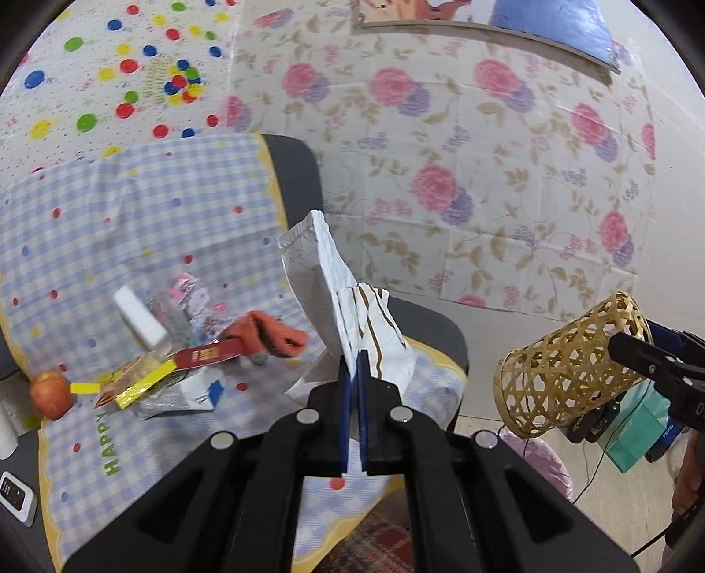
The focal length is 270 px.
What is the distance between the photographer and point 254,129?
65.3 cm

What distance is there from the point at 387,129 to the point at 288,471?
0.671 meters

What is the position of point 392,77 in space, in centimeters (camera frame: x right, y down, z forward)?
(9.6, -52.4, 48.6)

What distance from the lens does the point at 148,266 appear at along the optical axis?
0.337m

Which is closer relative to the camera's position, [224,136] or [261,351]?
[261,351]

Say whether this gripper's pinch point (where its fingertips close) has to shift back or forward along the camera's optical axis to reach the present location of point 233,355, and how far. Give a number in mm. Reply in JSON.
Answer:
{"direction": "forward", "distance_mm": 138}

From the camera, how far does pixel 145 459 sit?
6.95 inches

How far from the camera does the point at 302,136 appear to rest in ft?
2.043

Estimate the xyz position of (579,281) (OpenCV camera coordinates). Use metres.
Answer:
(0.587, -0.041, 0.518)

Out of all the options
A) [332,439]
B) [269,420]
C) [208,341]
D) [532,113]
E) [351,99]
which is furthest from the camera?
[351,99]

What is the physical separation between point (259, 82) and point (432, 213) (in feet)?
2.088

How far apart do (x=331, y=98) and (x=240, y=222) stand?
411 mm

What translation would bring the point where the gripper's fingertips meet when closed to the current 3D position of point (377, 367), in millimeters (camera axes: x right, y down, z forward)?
(14, 2, 9)

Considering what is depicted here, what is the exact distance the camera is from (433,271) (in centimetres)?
65.7

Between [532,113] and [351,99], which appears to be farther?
[351,99]

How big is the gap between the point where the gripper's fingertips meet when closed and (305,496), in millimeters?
159

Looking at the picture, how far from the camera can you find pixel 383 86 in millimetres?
504

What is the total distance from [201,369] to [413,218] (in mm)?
553

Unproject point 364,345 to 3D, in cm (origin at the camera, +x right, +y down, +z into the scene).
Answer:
(0.6, 2.4, 13.7)

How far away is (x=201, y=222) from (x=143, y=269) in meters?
0.125

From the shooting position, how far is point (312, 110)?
0.584 m

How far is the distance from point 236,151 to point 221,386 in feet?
1.378

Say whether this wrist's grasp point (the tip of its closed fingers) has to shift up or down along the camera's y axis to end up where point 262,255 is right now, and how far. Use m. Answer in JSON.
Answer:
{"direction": "up", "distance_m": 0.116}

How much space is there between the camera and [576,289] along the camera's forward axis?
0.527 m

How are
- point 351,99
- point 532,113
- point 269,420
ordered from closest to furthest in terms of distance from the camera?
point 269,420 → point 532,113 → point 351,99

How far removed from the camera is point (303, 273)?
123 millimetres

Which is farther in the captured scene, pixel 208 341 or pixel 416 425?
pixel 208 341
